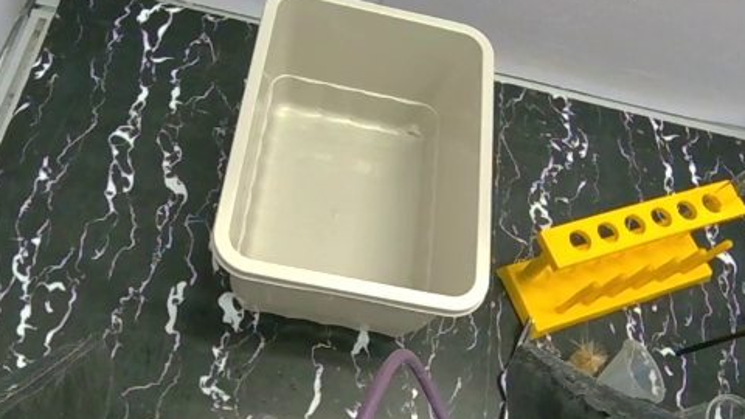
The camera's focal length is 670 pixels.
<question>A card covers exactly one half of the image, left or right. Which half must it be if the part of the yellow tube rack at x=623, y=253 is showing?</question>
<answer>Left</answer>
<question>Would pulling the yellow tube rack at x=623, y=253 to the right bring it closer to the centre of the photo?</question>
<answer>No</answer>
